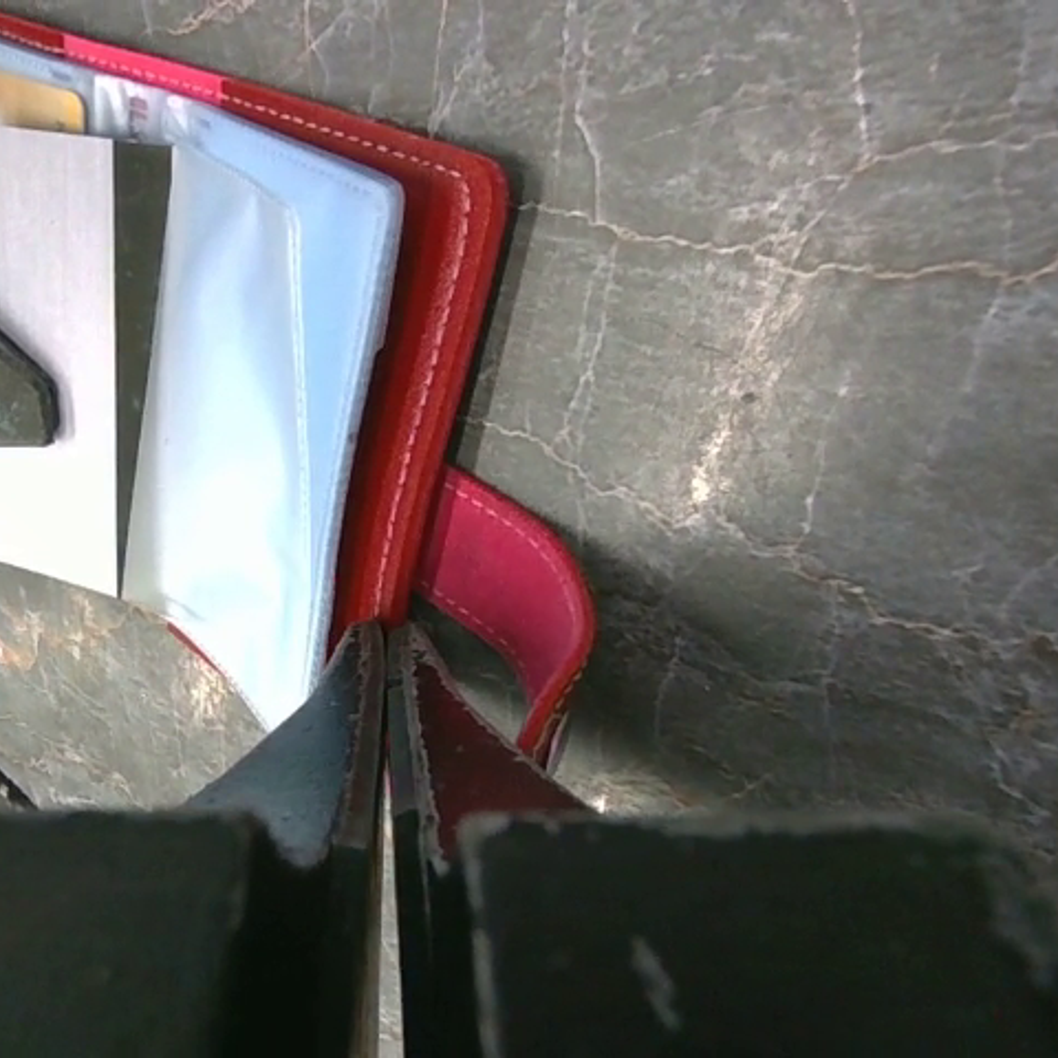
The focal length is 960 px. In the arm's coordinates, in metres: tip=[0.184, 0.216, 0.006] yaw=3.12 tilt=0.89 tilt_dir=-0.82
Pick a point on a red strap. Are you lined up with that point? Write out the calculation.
Red strap: pixel (497, 571)
Where the gripper would land, going straight down: (408, 630)
Offset right in the picture ≈ 0.019 m
Offset up in the picture ≈ 0.015 m
Picture right, in the arm's axes = (cos(yaw), sin(yaw)) = (cos(3.12), sin(3.12)) = (-1.000, 0.022)
Picture up, in the arm's axes = (-sin(yaw), cos(yaw)) = (-0.022, -1.000)
Move = offset right * picture right + offset up * picture up = 0.019 * (-1.000, 0.022) + 0.015 * (-0.022, -1.000) = (-0.019, -0.015) m
Target = tip + move = (0.184, 0.216) + (-0.019, -0.015) = (0.165, 0.201) m
Distance to move = sqrt((-0.019)^2 + (-0.015)^2) = 0.024 m
Lined up (within 0.02 m)? 0.024 >= 0.02, so no
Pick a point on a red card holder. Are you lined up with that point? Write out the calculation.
Red card holder: pixel (439, 538)
Where the gripper would land, going straight down: (408, 630)
Offset right in the picture ≈ 0.008 m
Offset up in the picture ≈ 0.018 m
Picture right, in the arm's axes = (cos(yaw), sin(yaw)) = (cos(3.12), sin(3.12)) = (-1.000, 0.022)
Picture up, in the arm's axes = (-sin(yaw), cos(yaw)) = (-0.022, -1.000)
Move = offset right * picture right + offset up * picture up = 0.008 * (-1.000, 0.022) + 0.018 * (-0.022, -1.000) = (-0.008, -0.018) m
Target = tip + move = (0.184, 0.216) + (-0.008, -0.018) = (0.176, 0.198) m
Distance to move = sqrt((-0.008)^2 + (-0.018)^2) = 0.01970 m
Lined up (within 0.02 m)? 0.01970 < 0.02, so yes
